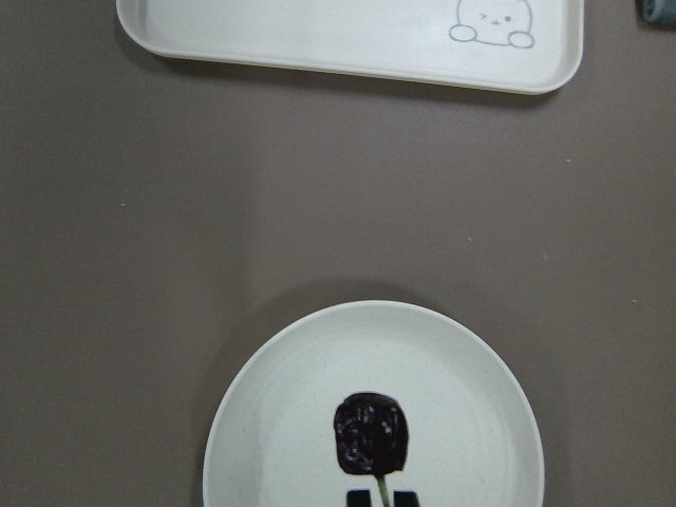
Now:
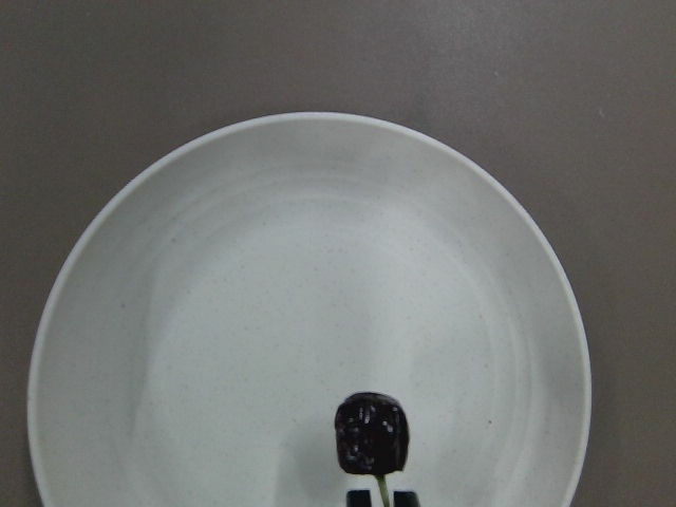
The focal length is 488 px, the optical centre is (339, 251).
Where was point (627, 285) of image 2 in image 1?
[572, 377]
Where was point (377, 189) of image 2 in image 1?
[396, 335]
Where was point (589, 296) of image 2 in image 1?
[546, 387]
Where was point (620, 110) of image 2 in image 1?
[559, 253]
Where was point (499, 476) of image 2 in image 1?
out of view
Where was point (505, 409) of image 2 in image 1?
[492, 471]
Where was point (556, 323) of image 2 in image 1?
[519, 418]
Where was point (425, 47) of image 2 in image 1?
[419, 226]
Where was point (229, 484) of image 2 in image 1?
out of view
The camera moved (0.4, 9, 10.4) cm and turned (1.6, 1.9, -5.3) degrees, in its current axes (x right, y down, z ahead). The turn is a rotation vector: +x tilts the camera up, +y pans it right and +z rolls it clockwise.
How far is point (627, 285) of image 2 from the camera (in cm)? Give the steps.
Same point in image 1: (572, 377)
Lens distortion: small
With the camera's turn undone = (572, 377) rotated by (-1.6, -1.9, 5.3) degrees = (541, 410)
Disparity in y = 410 - 285 = 125 px
Pixels from centre = 410 - 251 = 159 px
Depth = (focal length * move down - pixels from centre * move ahead) / disparity = (488 * 9 - 159 * 10.4) / 125 = (4392 - 1653.6) / 125 = 2738.4 / 125 = 21.9 cm
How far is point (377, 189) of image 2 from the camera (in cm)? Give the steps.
Same point in image 1: (396, 335)
Lens distortion: small
With the camera's turn undone = (396, 335) rotated by (-1.6, -1.9, 5.3) degrees = (371, 353)
Disparity in y = 353 - 189 = 164 px
Pixels from centre = 353 - 251 = 102 px
Depth = (focal length * move down - pixels from centre * move ahead) / disparity = (488 * 9 - 102 * 10.4) / 164 = (4392 - 1060.8) / 164 = 3331.2 / 164 = 20.3 cm
